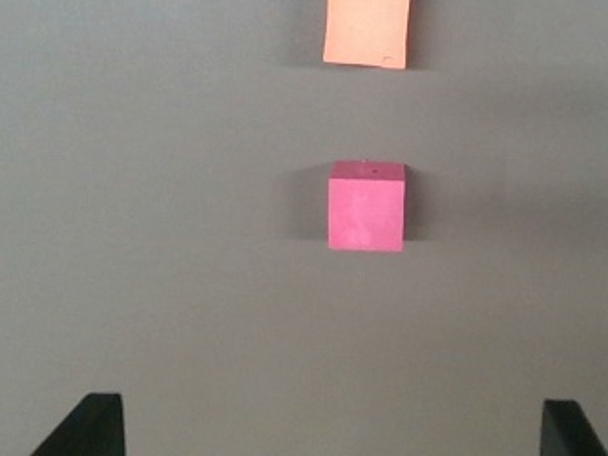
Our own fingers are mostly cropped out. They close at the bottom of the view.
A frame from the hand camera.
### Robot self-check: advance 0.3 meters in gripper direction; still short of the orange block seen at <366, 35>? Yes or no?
yes

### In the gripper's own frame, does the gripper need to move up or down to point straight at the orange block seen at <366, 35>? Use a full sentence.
In the gripper frame, pointing straight at the orange block seen at <366, 35> requires the gripper to move up.

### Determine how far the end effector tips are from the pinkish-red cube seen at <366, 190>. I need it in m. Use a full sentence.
The separation between the fingertips and the pinkish-red cube seen at <366, 190> measures 0.398 meters.

